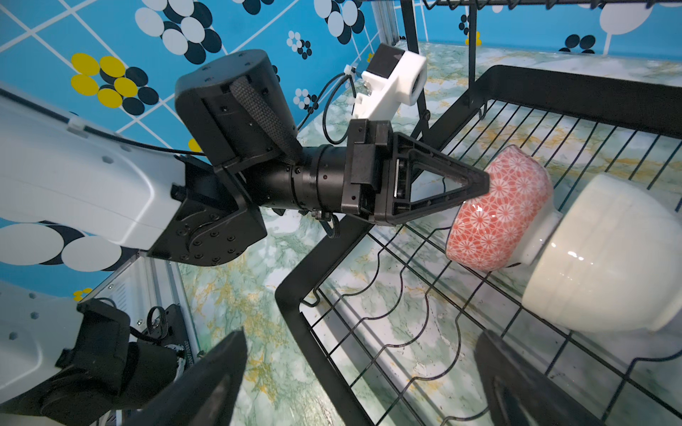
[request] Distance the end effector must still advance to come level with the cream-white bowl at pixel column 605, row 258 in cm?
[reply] 5.4 centimetres
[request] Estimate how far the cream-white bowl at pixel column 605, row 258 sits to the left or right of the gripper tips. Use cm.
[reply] right: 15.0 centimetres
